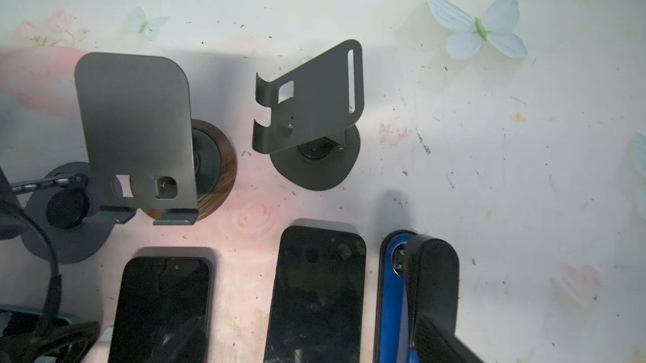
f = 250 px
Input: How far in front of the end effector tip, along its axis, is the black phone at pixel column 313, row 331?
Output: Approx. 6.1cm
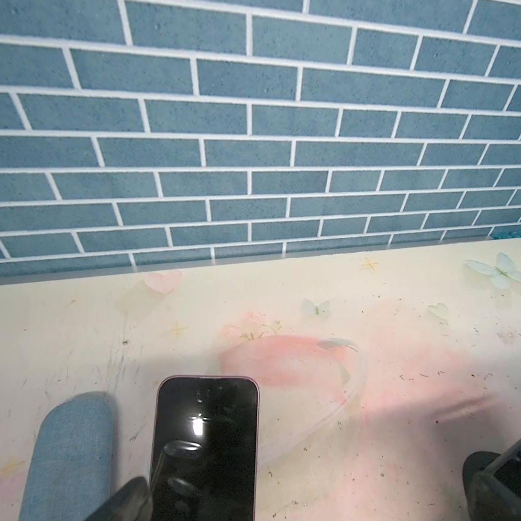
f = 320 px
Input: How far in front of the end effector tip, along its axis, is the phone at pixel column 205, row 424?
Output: Approx. 10.6cm
